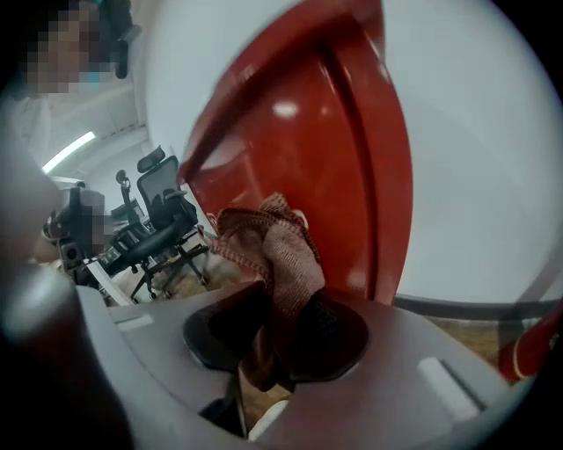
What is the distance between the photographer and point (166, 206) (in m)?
0.878

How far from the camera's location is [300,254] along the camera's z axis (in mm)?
88

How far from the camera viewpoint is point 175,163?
2.756 feet
